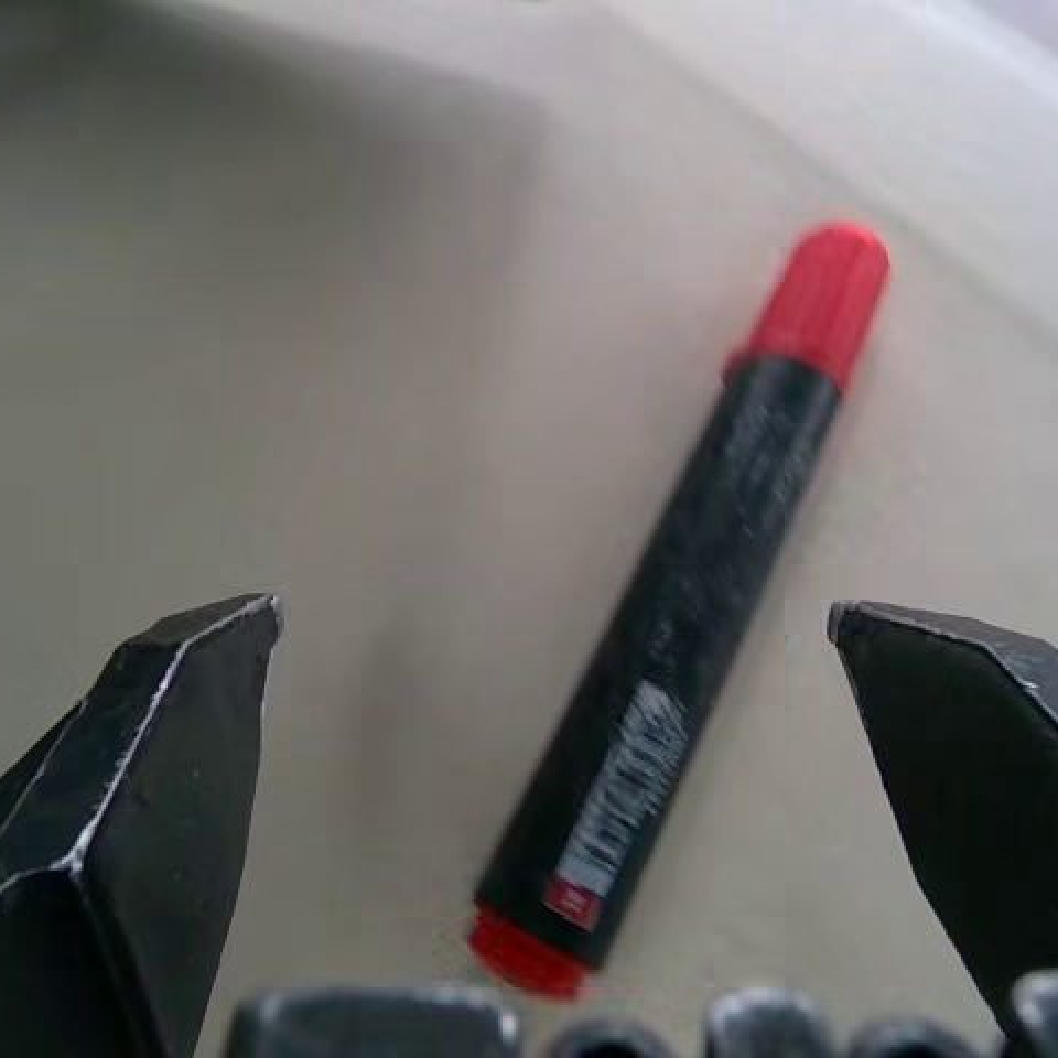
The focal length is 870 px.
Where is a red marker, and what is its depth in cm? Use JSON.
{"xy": [691, 620], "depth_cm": 12.9}
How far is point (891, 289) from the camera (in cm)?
17.7
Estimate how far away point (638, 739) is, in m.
0.120
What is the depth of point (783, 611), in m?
0.145
